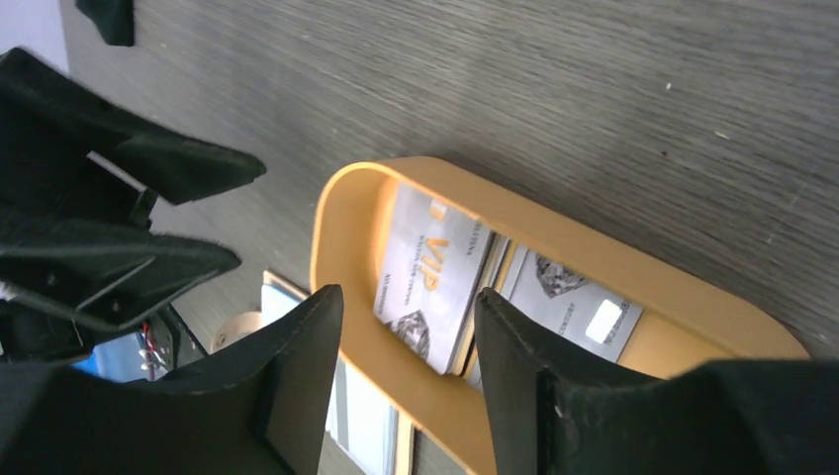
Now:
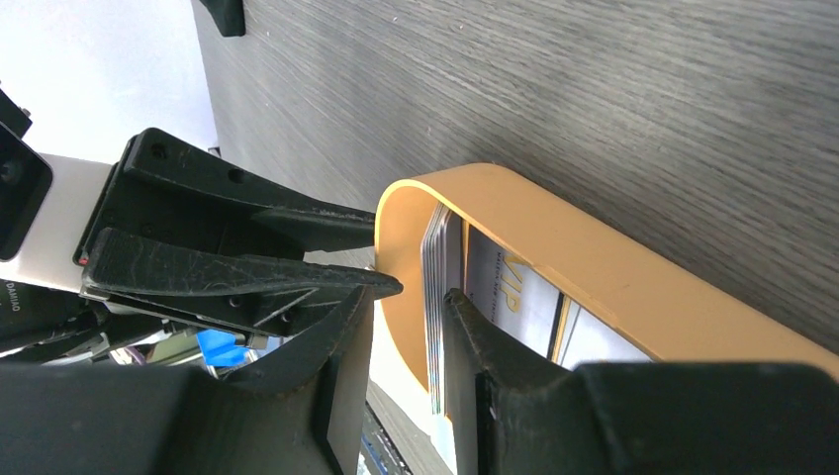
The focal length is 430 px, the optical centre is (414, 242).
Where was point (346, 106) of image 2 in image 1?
[251, 114]
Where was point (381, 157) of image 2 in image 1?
[285, 160]
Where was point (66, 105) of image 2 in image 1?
out of view
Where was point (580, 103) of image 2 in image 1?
[459, 104]
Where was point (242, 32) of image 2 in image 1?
[131, 42]
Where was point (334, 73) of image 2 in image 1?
[240, 84]
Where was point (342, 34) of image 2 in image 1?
[251, 48]
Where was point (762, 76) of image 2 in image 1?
[570, 83]
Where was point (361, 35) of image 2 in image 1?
[271, 49]
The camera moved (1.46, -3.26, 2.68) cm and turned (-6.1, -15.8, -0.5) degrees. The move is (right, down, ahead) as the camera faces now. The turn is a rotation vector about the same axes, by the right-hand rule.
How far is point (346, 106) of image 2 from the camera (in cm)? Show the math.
In image 1: (251, 114)
Lens distortion: small
Without the rotation = (251, 114) rotated by (6.1, 15.8, 0.5) degrees = (375, 71)
Shift in y = 71 - 106 = -35 px
Pixels from centre = 71 - 242 = -171 px
Depth = (focal length * move down - pixels from centre * move ahead) / shift = (430 * (-3.26) - (-171) * 2.68) / (-35) = (-1401.8 - (-458.28)) / (-35) = -943.52 / (-35) = 27.0 cm
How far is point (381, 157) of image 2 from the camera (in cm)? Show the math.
In image 1: (285, 160)
Lens distortion: small
Without the rotation = (285, 160) rotated by (6.1, 15.8, 0.5) degrees = (407, 115)
Shift in y = 115 - 157 = -42 px
Pixels from centre = 115 - 242 = -127 px
Depth = (focal length * move down - pixels from centre * move ahead) / shift = (430 * (-3.26) - (-127) * 2.68) / (-42) = (-1401.8 - (-340.36)) / (-42) = -1061.44 / (-42) = 25.3 cm
